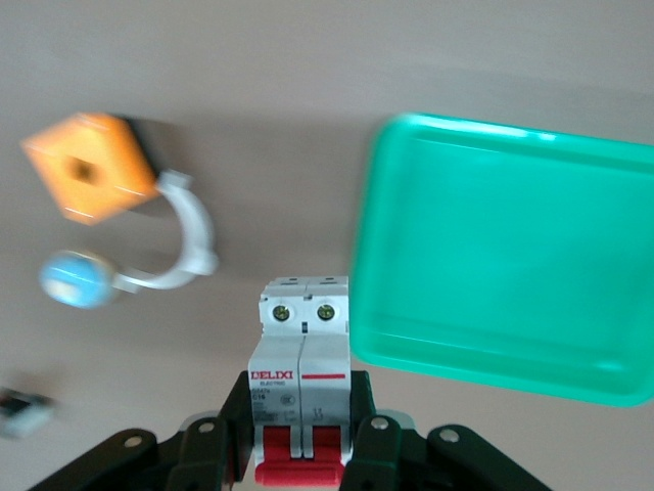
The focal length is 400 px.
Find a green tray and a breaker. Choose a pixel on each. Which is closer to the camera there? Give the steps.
Green tray: at (503, 270), depth ≈ 40.8 cm
Breaker: at (298, 368), depth ≈ 13.9 cm
Compare the depths: 13.9 < 40.8
Closer: breaker
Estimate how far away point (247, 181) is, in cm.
40.6
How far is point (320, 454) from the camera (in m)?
0.141
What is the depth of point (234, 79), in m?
0.375
